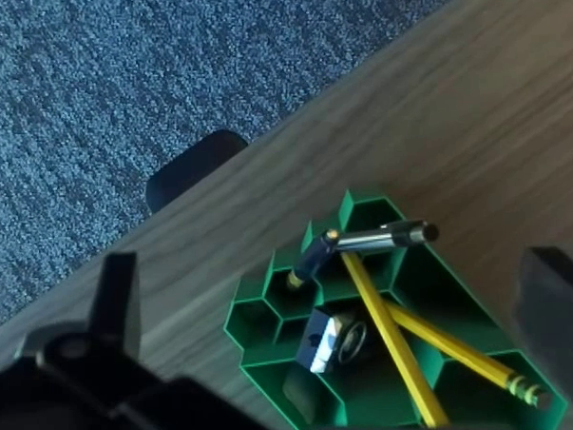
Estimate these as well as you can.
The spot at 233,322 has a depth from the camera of 0.344 meters.
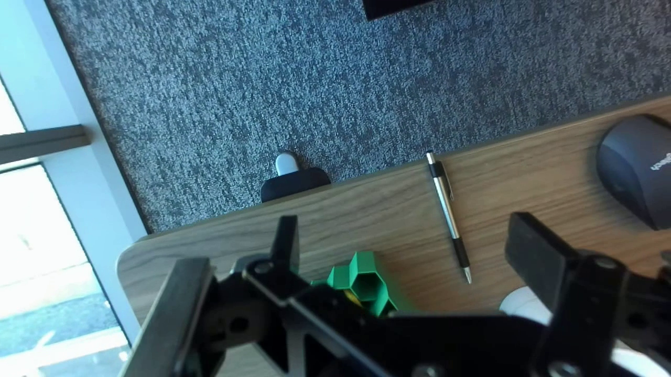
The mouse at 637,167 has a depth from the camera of 0.289 meters.
